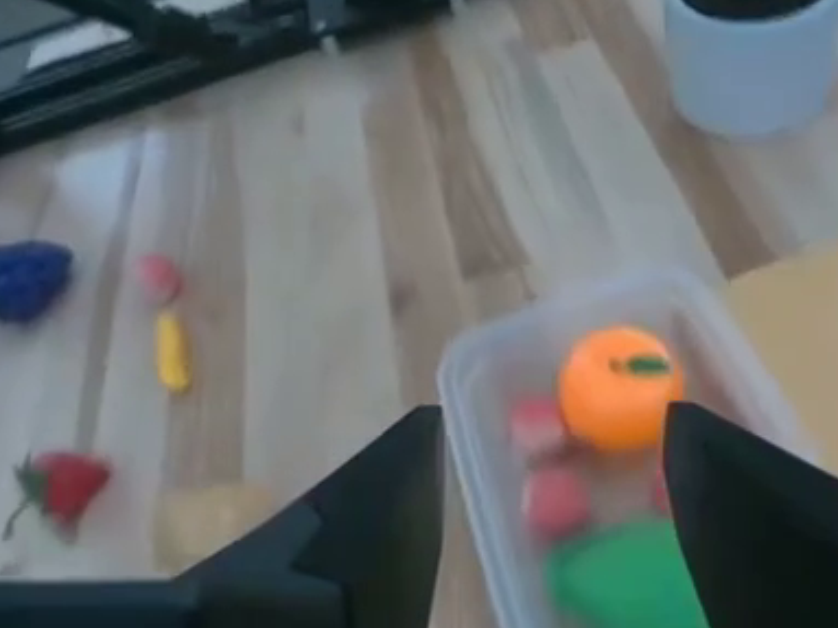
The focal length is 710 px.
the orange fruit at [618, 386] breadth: 51 mm.
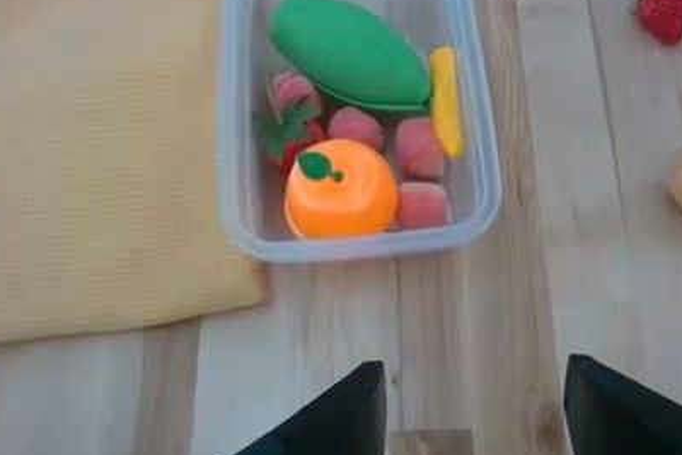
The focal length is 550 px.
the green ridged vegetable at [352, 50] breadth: 48 mm.
